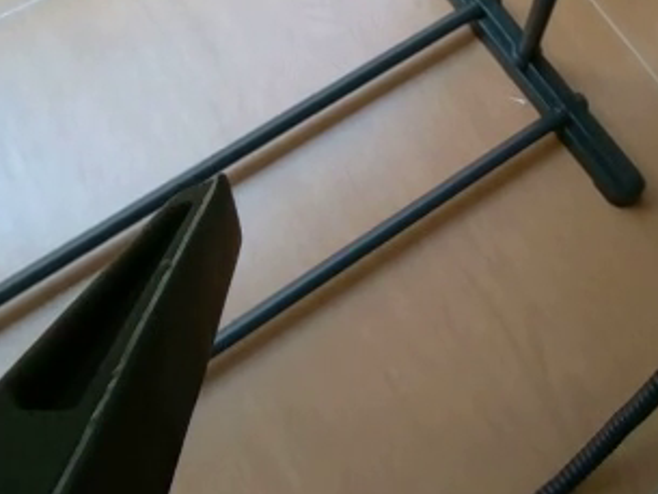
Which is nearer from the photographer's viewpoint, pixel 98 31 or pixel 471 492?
pixel 471 492

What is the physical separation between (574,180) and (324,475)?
1.312ft

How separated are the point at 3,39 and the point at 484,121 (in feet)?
1.751

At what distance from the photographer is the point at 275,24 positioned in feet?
2.676

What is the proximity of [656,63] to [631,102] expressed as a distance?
0.063m

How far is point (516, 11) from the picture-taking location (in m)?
0.800

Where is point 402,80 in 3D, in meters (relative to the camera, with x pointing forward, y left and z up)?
(0.788, -0.084, 0.188)

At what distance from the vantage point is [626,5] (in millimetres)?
793

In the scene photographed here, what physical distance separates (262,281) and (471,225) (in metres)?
0.223

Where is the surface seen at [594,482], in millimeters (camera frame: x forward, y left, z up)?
(664, -259, -230)

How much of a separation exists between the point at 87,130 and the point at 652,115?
619 millimetres

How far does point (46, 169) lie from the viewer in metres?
0.787

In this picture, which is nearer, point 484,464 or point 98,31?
point 484,464

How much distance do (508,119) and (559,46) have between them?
4.55 inches

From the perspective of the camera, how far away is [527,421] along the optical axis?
0.682 meters

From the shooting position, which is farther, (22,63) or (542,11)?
(22,63)

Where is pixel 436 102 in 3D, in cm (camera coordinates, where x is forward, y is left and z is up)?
(77.8, -12.1, 16.3)

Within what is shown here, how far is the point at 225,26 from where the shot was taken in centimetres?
81.9

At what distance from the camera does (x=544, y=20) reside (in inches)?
26.67

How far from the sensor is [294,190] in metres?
0.763

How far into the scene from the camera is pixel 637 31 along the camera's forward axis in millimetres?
783
